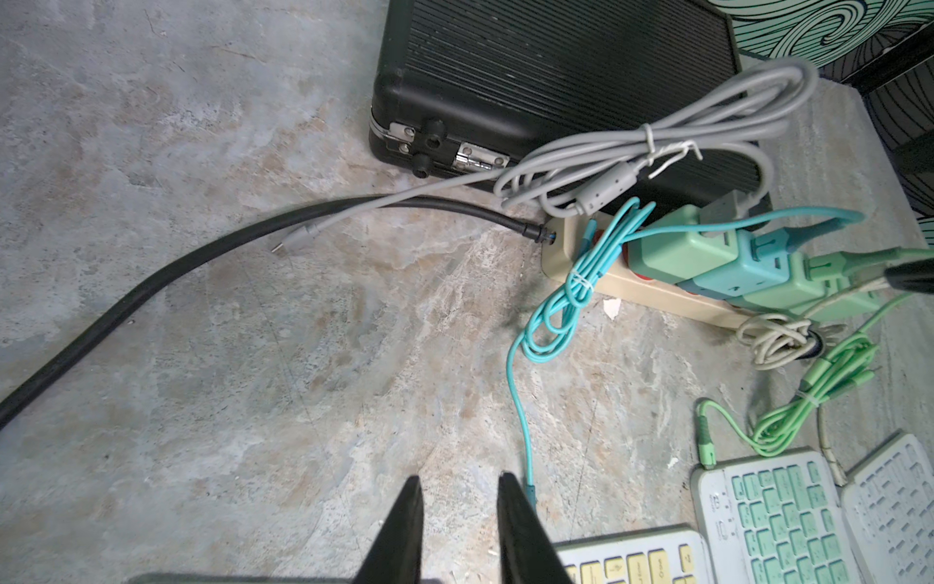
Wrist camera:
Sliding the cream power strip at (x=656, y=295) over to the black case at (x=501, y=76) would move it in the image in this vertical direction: up.
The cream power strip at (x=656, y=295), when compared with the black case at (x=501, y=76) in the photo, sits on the right.
